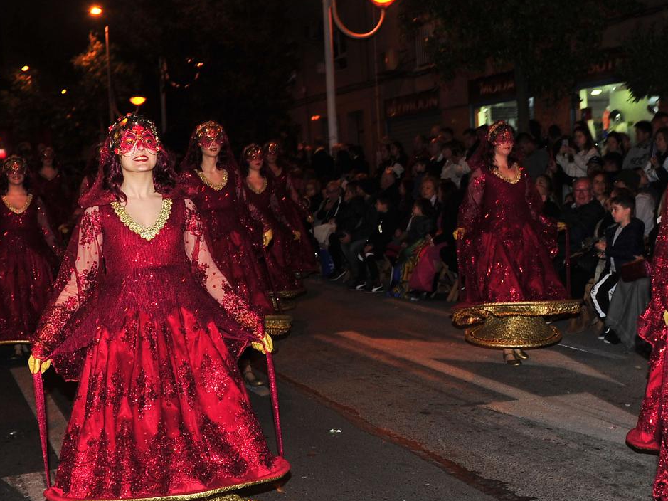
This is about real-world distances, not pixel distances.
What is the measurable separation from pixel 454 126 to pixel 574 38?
416 inches

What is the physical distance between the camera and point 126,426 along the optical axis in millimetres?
5766

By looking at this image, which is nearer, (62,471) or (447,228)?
(62,471)

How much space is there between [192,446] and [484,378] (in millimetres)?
4558

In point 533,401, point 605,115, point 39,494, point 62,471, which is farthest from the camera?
point 605,115

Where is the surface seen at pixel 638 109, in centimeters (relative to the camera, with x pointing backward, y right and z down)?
(-2380, 610, -283)

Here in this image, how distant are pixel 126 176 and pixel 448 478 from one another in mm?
2551

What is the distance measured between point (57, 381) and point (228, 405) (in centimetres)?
558

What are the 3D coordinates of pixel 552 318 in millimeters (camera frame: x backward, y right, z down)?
(-10971, 2031, 631)

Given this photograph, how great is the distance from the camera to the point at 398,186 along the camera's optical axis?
17.8m

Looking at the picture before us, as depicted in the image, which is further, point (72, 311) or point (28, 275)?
point (28, 275)

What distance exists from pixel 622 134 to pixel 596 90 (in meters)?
8.69

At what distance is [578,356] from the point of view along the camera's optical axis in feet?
35.1

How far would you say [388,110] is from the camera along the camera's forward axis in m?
35.1

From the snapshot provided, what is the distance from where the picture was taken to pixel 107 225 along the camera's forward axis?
597cm

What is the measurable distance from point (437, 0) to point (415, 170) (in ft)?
11.3

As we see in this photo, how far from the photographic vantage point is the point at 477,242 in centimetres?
1085

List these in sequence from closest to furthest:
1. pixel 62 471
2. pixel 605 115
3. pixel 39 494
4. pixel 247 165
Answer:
1. pixel 62 471
2. pixel 39 494
3. pixel 247 165
4. pixel 605 115

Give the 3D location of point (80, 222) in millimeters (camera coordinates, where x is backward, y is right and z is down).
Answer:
(-5984, -1253, -136)

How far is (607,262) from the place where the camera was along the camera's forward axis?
11869 mm

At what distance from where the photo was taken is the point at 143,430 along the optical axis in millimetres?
5745

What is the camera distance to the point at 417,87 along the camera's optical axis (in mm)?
33284

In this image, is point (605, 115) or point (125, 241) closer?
point (125, 241)
